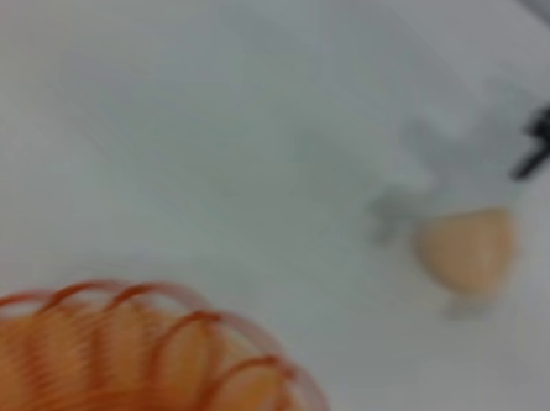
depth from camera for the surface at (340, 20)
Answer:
62.7 centimeters.
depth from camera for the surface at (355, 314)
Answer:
42.6 centimeters.
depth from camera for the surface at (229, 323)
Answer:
37.7 centimeters.
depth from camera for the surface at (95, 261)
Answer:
36.0 centimeters.
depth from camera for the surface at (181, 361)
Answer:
34.9 centimeters.
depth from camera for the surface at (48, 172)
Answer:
38.0 centimeters.
